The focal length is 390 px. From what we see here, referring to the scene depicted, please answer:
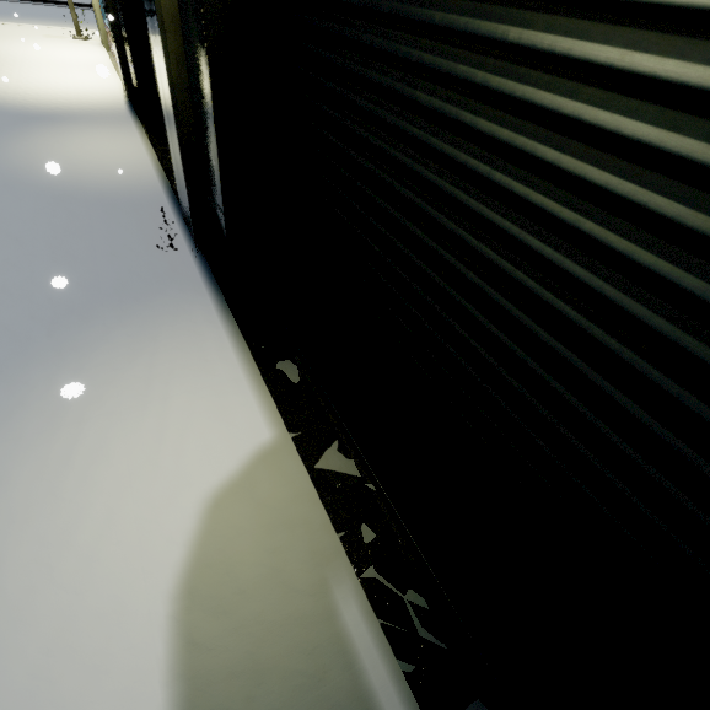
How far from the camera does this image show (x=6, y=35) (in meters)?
14.6

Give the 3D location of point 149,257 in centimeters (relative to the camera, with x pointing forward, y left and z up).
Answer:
(514, 270, 128)

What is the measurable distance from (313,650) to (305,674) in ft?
0.40

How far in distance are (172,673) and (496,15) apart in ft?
11.2

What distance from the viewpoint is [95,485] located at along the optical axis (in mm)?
2904

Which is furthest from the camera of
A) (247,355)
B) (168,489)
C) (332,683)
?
(247,355)

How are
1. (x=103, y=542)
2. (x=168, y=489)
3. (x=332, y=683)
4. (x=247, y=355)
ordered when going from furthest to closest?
(x=247, y=355) → (x=168, y=489) → (x=103, y=542) → (x=332, y=683)

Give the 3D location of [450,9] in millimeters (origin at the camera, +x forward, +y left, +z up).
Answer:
(1508, -363, 1324)

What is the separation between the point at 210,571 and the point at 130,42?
11.4m

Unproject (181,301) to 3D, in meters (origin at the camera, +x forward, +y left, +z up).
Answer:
(4.57, 2.03, 0.62)

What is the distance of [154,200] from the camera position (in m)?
6.34

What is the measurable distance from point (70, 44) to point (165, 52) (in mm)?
16131

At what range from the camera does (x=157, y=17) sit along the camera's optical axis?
3870 millimetres

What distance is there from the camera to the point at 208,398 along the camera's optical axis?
11.8ft

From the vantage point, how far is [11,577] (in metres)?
2.42

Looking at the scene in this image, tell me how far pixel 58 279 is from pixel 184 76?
286cm

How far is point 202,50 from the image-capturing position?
351cm

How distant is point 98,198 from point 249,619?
650 cm

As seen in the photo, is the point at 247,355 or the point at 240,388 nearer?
the point at 240,388

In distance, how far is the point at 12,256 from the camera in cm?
482

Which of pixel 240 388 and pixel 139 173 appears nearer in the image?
pixel 240 388

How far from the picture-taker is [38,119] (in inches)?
332
